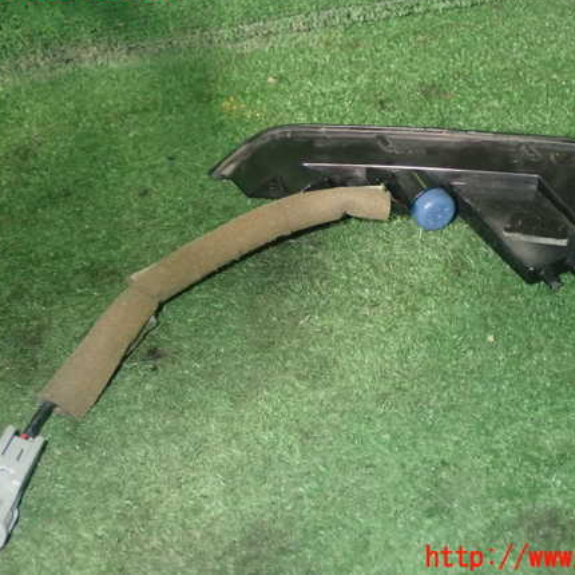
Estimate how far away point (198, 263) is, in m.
0.513
